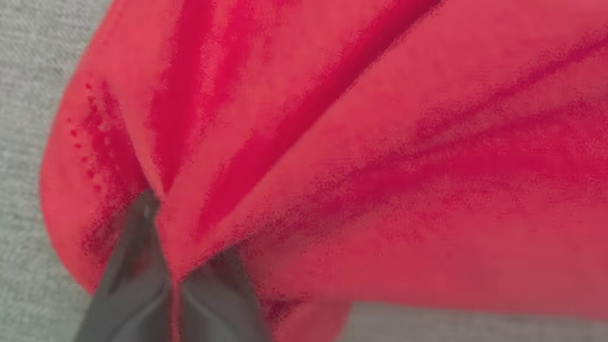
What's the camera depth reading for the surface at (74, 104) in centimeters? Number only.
9.5

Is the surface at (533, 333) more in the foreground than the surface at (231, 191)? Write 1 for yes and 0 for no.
0

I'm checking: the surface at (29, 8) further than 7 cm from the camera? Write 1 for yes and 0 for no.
1

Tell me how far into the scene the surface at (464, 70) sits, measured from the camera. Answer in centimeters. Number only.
10.3

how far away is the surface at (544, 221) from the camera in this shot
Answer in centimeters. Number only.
10.9

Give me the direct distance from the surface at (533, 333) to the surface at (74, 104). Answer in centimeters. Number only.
9.6

